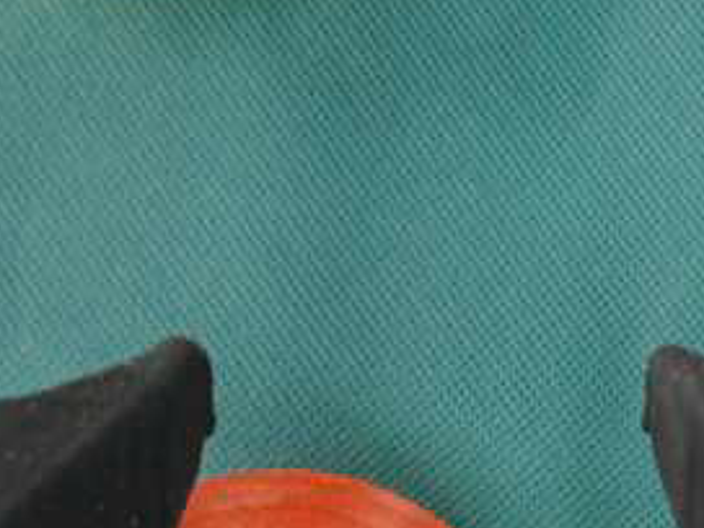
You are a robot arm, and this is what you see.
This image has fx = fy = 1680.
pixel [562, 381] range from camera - 253 mm.
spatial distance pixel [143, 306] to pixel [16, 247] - 21 mm.
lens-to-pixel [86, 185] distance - 256 mm.
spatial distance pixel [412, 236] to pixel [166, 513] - 116 mm.
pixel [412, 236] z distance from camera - 257 mm.
